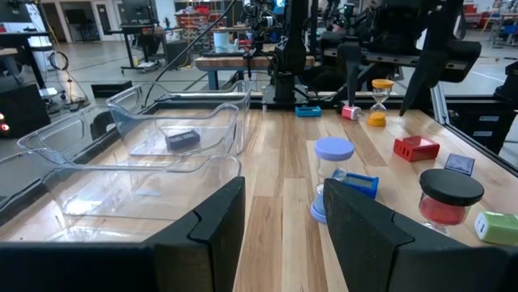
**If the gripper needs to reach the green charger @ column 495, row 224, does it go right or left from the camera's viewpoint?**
right

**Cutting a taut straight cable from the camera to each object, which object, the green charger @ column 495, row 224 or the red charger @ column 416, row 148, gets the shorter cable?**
the green charger

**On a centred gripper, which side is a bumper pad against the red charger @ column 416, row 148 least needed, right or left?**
left

